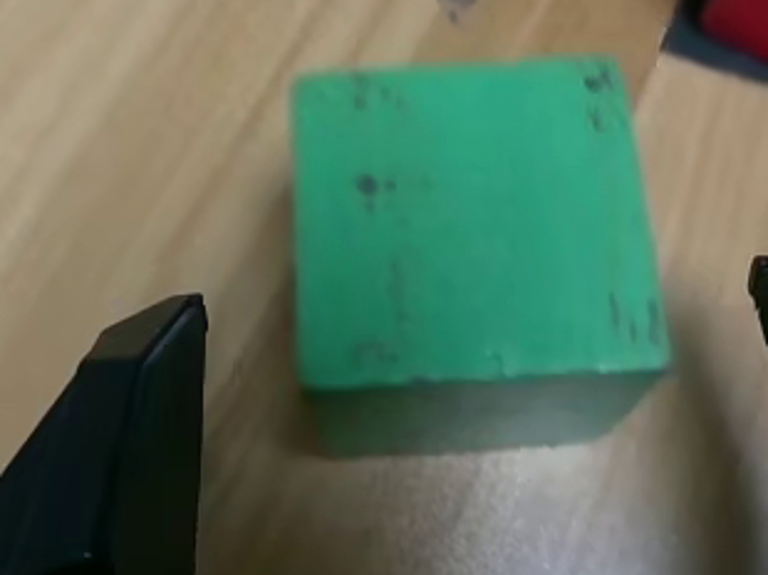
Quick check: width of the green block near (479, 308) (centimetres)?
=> Probably around 4.4 centimetres.
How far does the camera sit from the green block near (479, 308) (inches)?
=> 4.7 inches, roughly.
